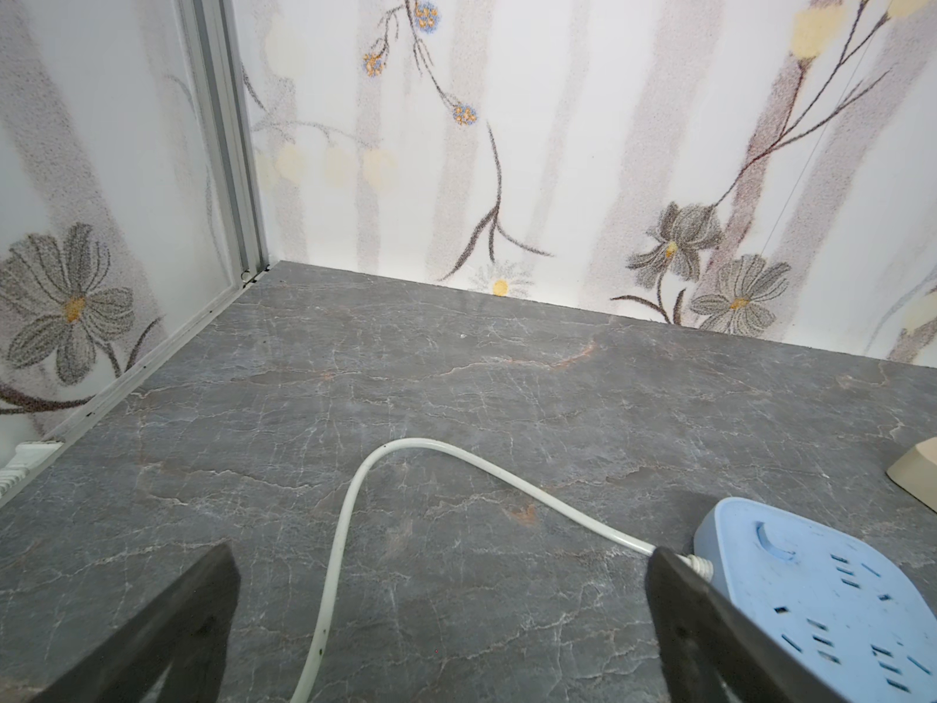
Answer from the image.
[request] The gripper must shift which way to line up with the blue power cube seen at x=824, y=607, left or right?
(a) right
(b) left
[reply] (a) right
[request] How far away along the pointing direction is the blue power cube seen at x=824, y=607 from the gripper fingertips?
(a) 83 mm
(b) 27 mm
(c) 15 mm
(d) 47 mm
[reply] (d) 47 mm
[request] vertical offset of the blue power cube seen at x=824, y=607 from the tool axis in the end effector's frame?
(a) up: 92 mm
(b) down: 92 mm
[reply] (b) down: 92 mm
